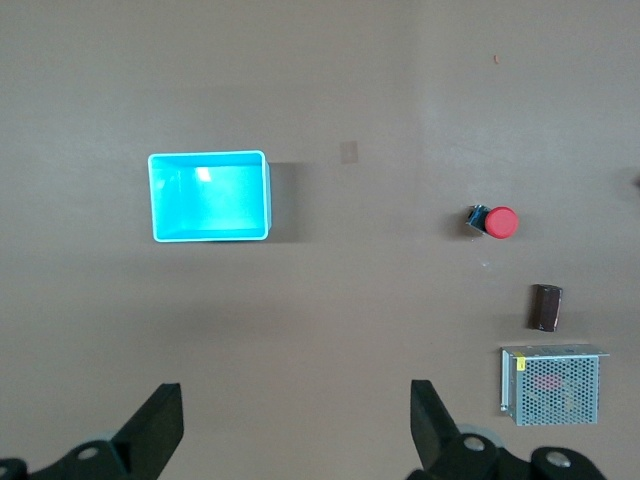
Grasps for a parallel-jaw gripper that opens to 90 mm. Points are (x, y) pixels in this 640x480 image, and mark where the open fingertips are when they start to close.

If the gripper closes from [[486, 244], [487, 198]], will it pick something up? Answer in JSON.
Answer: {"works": true}

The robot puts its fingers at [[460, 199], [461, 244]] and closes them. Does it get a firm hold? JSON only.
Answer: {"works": false, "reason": "misses"}

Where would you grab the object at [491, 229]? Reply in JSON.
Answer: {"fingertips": [[487, 244], [496, 198]]}

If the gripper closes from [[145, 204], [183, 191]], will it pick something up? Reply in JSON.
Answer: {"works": true}

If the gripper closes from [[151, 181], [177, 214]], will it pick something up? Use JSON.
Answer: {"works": false, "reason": "slips"}

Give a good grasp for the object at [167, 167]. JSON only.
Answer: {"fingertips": [[192, 146], [194, 171]]}

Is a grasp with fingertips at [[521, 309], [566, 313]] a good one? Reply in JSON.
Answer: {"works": true}

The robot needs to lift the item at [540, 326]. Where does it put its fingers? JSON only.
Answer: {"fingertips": [[528, 305], [560, 308]]}

